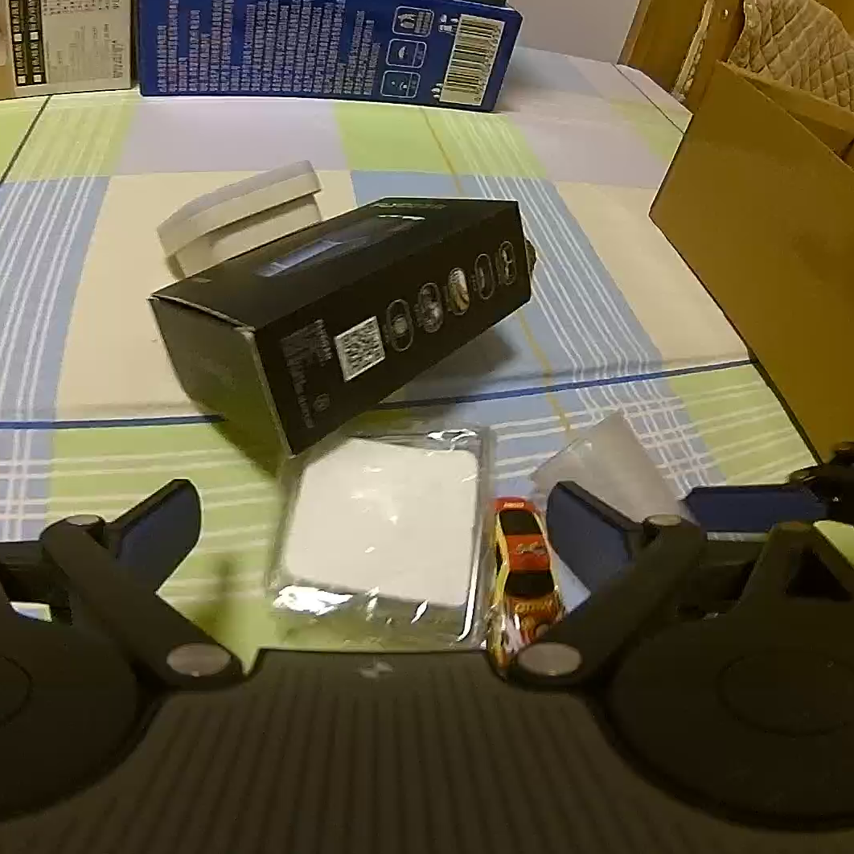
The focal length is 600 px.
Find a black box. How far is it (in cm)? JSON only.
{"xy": [344, 316], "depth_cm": 18.8}
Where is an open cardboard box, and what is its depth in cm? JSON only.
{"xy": [835, 236], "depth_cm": 24.4}
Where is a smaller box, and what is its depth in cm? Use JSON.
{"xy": [22, 10], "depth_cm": 31.9}
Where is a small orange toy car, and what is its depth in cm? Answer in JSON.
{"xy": [523, 581], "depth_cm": 18.3}
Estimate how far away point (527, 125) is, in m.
0.46
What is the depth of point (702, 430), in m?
0.27
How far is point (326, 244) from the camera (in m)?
0.22
